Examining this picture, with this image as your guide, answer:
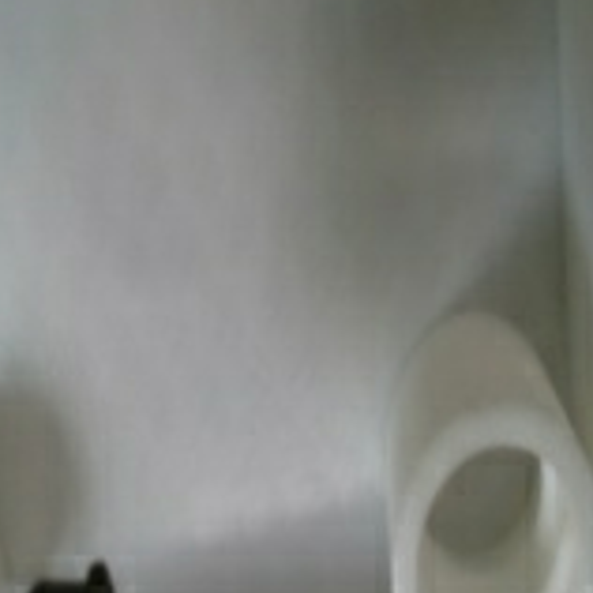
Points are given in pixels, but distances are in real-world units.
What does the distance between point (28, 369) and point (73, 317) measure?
0.037 ft

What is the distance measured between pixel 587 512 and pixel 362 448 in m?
0.041

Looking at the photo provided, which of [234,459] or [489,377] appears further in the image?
[234,459]

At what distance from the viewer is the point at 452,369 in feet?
0.329

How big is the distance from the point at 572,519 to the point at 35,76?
10.2cm

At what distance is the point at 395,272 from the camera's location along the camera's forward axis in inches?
4.36

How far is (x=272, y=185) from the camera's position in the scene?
0.360 ft

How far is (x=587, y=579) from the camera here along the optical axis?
9.2 cm

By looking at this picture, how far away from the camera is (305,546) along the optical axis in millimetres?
120

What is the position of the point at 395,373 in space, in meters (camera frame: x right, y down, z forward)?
(0.019, 0.008, 0.114)

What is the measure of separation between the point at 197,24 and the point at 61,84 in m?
0.025

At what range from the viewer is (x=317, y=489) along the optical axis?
0.118m

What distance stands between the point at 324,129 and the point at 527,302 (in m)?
0.042

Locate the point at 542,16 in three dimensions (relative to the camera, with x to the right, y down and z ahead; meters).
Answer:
(0.043, -0.027, 0.102)

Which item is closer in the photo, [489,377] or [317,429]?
[489,377]

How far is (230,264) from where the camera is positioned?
0.368 ft

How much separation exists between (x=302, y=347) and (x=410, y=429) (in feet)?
0.082

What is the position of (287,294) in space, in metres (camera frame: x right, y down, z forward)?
(-0.002, 0.000, 0.112)

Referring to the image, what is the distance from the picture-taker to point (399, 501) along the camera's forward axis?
94mm

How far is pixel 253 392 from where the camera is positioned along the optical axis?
116 millimetres
